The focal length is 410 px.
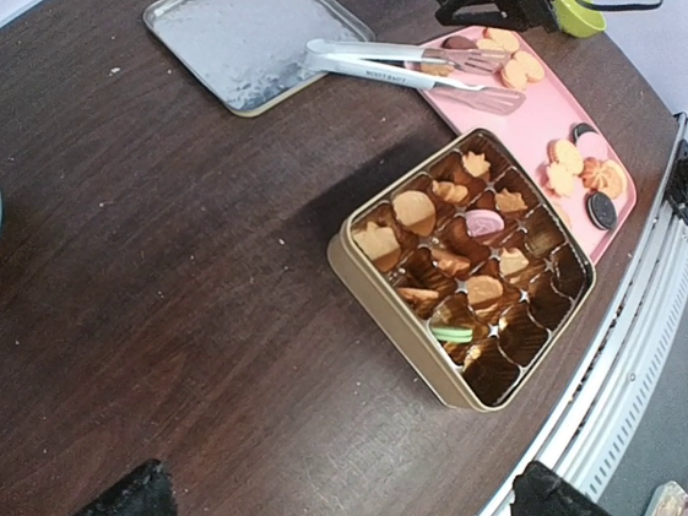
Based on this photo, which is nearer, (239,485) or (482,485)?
(239,485)

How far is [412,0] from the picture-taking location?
455 mm

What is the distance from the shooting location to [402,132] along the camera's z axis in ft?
1.267

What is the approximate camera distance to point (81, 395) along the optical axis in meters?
0.252

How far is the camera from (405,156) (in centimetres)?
37.9

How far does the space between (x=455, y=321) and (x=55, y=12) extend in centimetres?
51.8

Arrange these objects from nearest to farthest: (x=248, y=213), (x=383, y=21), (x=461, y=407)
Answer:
(x=461, y=407) → (x=248, y=213) → (x=383, y=21)

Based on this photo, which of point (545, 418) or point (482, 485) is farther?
point (545, 418)

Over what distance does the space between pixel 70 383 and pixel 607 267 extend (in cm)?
54.7

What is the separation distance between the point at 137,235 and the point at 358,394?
0.213 m

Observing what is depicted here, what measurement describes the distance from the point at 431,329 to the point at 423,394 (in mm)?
67

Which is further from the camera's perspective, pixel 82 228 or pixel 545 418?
pixel 545 418

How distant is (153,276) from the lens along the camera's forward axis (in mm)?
291

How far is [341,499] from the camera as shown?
281 mm

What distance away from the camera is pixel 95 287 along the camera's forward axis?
0.277 m

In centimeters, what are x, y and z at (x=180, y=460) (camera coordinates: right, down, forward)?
(-11.9, 14.6, 26.0)

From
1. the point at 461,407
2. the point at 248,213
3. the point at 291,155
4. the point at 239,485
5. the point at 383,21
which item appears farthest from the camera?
the point at 383,21

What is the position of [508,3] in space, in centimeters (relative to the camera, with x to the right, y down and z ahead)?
(13.1, -20.5, 27.1)

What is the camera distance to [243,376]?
0.950 ft

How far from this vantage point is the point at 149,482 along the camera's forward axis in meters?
0.079

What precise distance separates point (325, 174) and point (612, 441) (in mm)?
413

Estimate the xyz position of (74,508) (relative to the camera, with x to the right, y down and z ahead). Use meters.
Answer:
(-0.204, 0.186, 0.225)

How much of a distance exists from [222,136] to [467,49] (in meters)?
0.296
